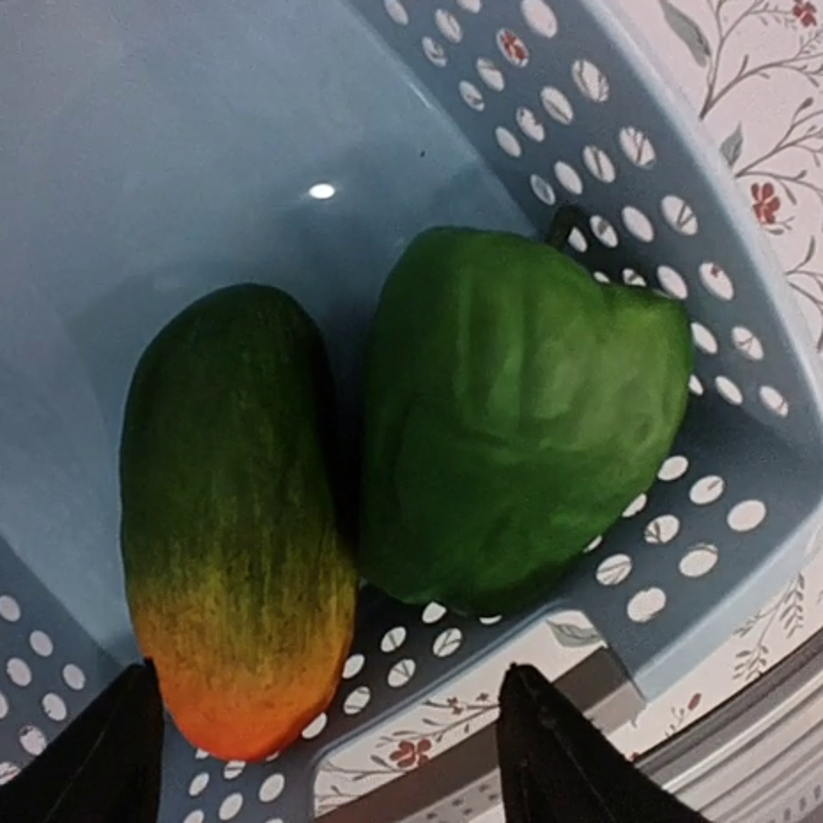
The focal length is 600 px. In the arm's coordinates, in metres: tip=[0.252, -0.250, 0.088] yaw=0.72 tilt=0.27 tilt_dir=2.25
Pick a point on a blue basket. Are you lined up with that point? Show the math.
Blue basket: pixel (29, 163)
Spot straight below the gripper: (329, 599)
Offset right in the picture ≈ -0.089 m
Offset up in the picture ≈ 0.108 m
Picture right, in the arm's axes = (cos(yaw), sin(yaw)) = (cos(0.72), sin(0.72)) = (0.752, 0.659)
Picture up, in the arm's axes = (-sin(yaw), cos(yaw)) = (-0.659, 0.752)
Move = offset right × picture right + offset up × picture up = -0.089 × (0.752, 0.659) + 0.108 × (-0.659, 0.752) = (-0.138, 0.023) m
New position = tip + move = (0.252, -0.250) + (-0.138, 0.023) = (0.114, -0.227) m
Distance to move = √((-0.138)² + 0.023²) = 0.140 m
Lined up (within 0.02 m)? 0.140 ≥ 0.02, so no
